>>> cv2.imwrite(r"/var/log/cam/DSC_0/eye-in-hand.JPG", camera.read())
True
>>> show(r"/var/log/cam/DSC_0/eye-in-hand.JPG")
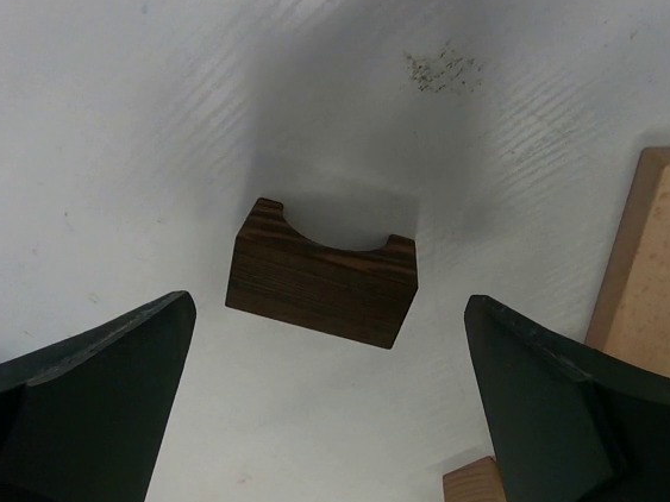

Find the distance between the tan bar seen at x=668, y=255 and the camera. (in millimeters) 148 mm
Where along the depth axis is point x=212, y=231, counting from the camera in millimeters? 179 mm
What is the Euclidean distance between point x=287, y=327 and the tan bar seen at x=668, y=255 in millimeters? 143 mm
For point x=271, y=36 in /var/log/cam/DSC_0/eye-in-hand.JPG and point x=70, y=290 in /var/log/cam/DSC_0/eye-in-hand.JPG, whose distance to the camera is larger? Point x=70, y=290 in /var/log/cam/DSC_0/eye-in-hand.JPG
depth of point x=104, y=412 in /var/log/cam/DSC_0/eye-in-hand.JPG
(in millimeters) 98 mm
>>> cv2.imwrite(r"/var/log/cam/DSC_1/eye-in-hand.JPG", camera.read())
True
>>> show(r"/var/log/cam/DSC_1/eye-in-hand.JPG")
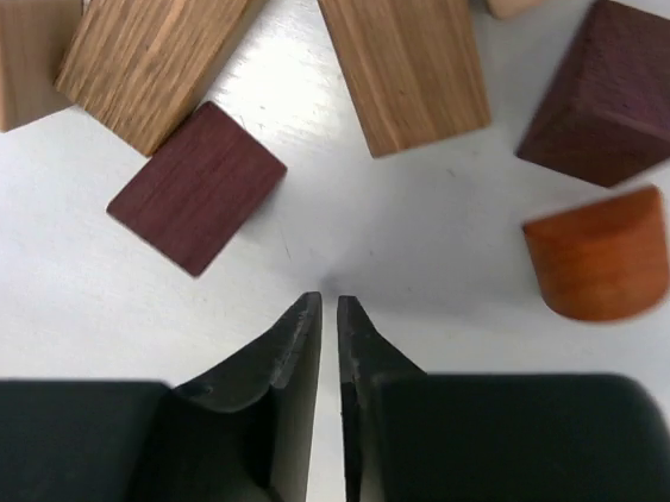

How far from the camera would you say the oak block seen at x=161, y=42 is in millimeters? 110 mm
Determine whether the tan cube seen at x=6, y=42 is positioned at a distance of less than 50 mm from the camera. No
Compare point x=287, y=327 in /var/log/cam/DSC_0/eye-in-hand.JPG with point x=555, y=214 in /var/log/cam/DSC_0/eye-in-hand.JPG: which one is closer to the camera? Point x=555, y=214 in /var/log/cam/DSC_0/eye-in-hand.JPG
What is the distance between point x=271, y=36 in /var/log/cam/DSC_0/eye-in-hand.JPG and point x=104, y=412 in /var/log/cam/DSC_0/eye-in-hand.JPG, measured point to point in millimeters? 111 mm
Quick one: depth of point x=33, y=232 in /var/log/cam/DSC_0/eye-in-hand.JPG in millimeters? 189 mm
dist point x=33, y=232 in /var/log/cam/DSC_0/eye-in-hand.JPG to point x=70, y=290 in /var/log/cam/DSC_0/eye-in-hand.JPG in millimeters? 29 mm
